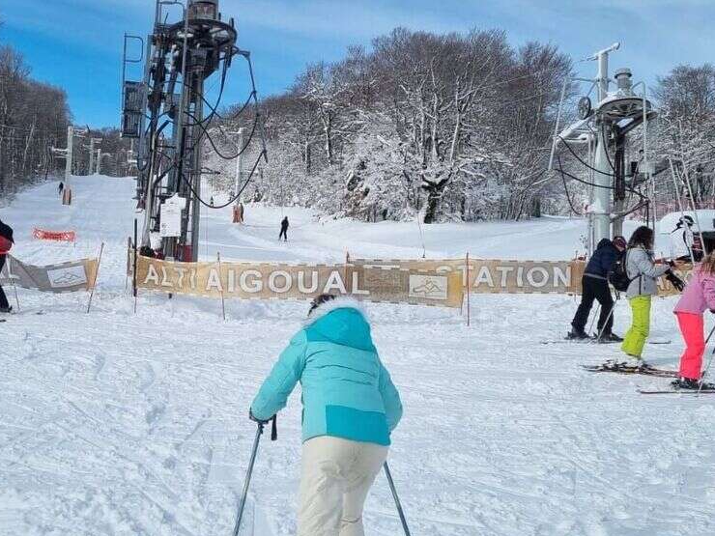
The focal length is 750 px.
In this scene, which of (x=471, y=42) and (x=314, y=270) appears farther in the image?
(x=471, y=42)

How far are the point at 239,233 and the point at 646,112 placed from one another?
95.0 feet

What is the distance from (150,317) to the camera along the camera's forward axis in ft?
44.2

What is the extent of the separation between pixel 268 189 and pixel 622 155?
49370mm

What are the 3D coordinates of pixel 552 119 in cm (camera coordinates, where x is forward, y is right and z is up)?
(5466, 1342, 1054)

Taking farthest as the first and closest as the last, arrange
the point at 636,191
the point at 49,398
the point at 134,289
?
the point at 636,191
the point at 134,289
the point at 49,398

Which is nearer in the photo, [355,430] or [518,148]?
[355,430]

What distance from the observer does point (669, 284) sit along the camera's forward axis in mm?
17750

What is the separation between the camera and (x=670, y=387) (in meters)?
9.23

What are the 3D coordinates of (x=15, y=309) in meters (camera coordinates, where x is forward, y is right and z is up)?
(13.39, -6.46, -0.80)

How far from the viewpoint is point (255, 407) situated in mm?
3284

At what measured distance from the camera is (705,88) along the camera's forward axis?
5220cm

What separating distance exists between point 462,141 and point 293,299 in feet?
103

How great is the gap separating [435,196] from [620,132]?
2309cm

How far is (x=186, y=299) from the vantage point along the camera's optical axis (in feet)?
49.7

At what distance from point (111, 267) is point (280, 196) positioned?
42234 millimetres

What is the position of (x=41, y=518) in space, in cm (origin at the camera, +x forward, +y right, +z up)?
(414, -183, -145)

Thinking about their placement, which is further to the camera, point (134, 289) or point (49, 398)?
point (134, 289)

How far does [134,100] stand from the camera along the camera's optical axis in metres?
16.5

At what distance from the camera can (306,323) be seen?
10.9 feet

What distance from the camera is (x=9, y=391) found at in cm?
725

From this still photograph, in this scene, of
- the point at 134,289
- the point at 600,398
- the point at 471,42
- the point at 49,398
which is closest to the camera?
the point at 49,398

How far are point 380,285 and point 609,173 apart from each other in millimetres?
6805
